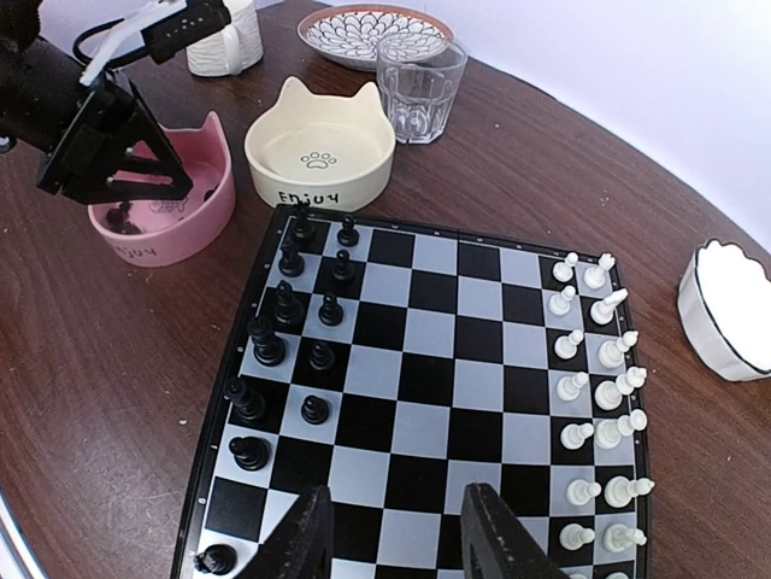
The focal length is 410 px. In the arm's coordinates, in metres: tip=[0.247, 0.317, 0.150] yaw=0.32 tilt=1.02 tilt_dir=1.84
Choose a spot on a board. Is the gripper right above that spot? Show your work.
Board: pixel (437, 389)
Spot straight below the gripper: (380, 521)
Gap right in the image ≈ 0.034 m
Gap up in the image ≈ 0.077 m
Image right, in the arm's axes = (cos(yaw), sin(yaw)) = (cos(0.32), sin(0.32)) = (0.949, 0.315)
Image up, in the arm's axes = (-sin(yaw), cos(yaw)) = (-0.315, 0.949)
Move = gap right · image right + gap up · image up = 0.034 · (0.949, 0.315) + 0.077 · (-0.315, 0.949) = (0.008, 0.084) m
Goal = tip + move = (0.247, 0.317) + (0.008, 0.084) = (0.255, 0.401) m
Distance to move = √(0.008² + 0.084²) = 0.084 m
Lined up (within 0.02 m)? 0.084 ≥ 0.02, so no
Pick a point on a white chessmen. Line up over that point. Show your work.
White chessmen: pixel (611, 428)
Spot straight below the gripper: (380, 521)
Gap right in the image ≈ 0.143 m
Gap up in the image ≈ 0.043 m
Image right, in the arm's axes = (cos(yaw), sin(yaw)) = (cos(0.32), sin(0.32)) = (0.949, 0.315)
Image up, in the arm's axes = (-sin(yaw), cos(yaw)) = (-0.315, 0.949)
Move = gap right · image right + gap up · image up = 0.143 · (0.949, 0.315) + 0.043 · (-0.315, 0.949) = (0.122, 0.086) m
Goal = tip + move = (0.247, 0.317) + (0.122, 0.086) = (0.369, 0.403) m
Distance to move = √(0.122² + 0.086²) = 0.149 m
Lined up to begin with (within 0.02 m)? 0.149 ≥ 0.02, so no
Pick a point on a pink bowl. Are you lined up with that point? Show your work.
Pink bowl: pixel (177, 228)
Spot straight below the gripper: (380, 521)
Gap right in the image ≈ -0.145 m
Gap up in the image ≈ 0.175 m
Image right, in the arm's axes = (cos(yaw), sin(yaw)) = (cos(0.32), sin(0.32)) = (0.949, 0.315)
Image up, in the arm's axes = (-sin(yaw), cos(yaw)) = (-0.315, 0.949)
Move = gap right · image right + gap up · image up = -0.145 · (0.949, 0.315) + 0.175 · (-0.315, 0.949) = (-0.193, 0.120) m
Goal = tip + move = (0.247, 0.317) + (-0.193, 0.120) = (0.054, 0.437) m
Distance to move = √((-0.193)² + 0.120²) = 0.227 m
Lined up (within 0.02 m)? 0.227 ≥ 0.02, so no
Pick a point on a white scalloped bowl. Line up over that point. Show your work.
White scalloped bowl: pixel (724, 302)
Spot straight below the gripper: (380, 521)
Gap right in the image ≈ 0.334 m
Gap up in the image ≈ 0.152 m
Image right, in the arm's axes = (cos(yaw), sin(yaw)) = (cos(0.32), sin(0.32)) = (0.949, 0.315)
Image up, in the arm's axes = (-sin(yaw), cos(yaw)) = (-0.315, 0.949)
Move = gap right · image right + gap up · image up = 0.334 · (0.949, 0.315) + 0.152 · (-0.315, 0.949) = (0.269, 0.249) m
Goal = tip + move = (0.247, 0.317) + (0.269, 0.249) = (0.516, 0.566) m
Distance to move = √(0.269² + 0.249²) = 0.367 m
Lined up to begin with (within 0.02 m)? 0.367 ≥ 0.02, so no
